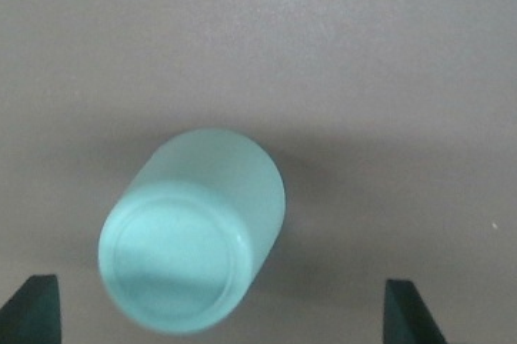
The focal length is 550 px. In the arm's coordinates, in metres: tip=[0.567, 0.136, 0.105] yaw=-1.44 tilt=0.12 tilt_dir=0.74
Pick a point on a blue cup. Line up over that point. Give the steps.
Blue cup: at (189, 236)
Going straight down, the gripper lands at: (237, 261)
Error right in the image ≈ -0.017 m
Error up in the image ≈ 0.009 m
Image right, in the arm's axes = (cos(yaw), sin(yaw)) = (cos(-1.44), sin(-1.44)) = (0.130, -0.991)
Image up, in the arm's axes = (-sin(yaw), cos(yaw)) = (0.991, 0.130)
Move = error right × image right + error up × image up = -0.017 × (0.130, -0.991) + 0.009 × (0.991, 0.130) = (0.007, 0.018) m
Goal = tip + move = (0.567, 0.136) + (0.007, 0.018) = (0.574, 0.154) m
Length of the move = √(0.007² + 0.018²) = 0.019 m
Already lined up (within 0.02 m)? 0.019 < 0.02, so yes
